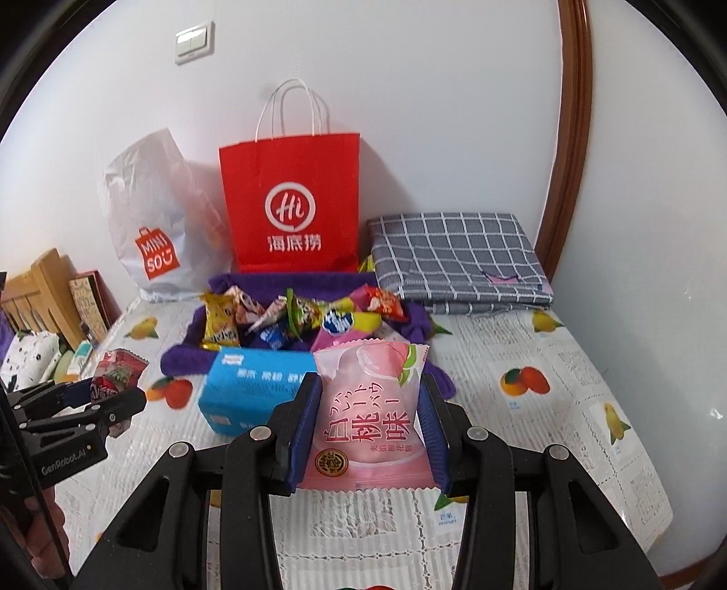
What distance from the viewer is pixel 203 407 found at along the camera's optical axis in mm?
234

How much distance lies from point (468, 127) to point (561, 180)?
0.250 meters

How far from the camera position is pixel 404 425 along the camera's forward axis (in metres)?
0.093

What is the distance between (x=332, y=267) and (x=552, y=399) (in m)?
0.412

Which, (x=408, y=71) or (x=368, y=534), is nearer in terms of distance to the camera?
(x=368, y=534)

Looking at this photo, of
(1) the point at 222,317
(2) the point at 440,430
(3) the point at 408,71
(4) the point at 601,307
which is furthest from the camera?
(4) the point at 601,307

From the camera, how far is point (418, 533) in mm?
188

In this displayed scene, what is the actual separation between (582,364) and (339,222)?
1.524 feet

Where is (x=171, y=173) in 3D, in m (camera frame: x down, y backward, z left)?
(-0.222, -0.334, 0.325)

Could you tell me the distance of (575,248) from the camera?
512 mm

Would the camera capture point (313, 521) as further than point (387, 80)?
No

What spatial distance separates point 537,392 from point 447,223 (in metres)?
0.373

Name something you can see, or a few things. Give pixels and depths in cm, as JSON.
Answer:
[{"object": "pink peach packet", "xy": [370, 418], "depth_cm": 9.5}]

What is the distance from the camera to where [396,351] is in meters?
0.115

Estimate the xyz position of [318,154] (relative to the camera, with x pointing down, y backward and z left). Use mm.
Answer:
(-232, -370, 77)

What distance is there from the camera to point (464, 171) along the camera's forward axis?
503mm

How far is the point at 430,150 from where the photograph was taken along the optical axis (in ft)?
1.558

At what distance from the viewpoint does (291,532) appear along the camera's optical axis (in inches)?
7.24
